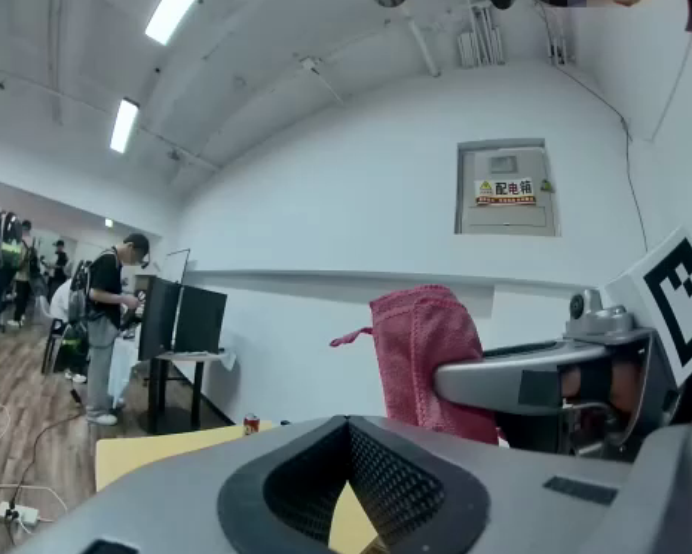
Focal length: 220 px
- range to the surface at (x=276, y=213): 1.94 meters
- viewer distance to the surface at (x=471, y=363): 0.12 meters
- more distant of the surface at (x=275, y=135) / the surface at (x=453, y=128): the surface at (x=275, y=135)
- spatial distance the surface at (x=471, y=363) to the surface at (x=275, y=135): 3.13 meters
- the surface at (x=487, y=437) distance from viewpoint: 0.12 meters
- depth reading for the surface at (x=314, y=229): 1.61 meters
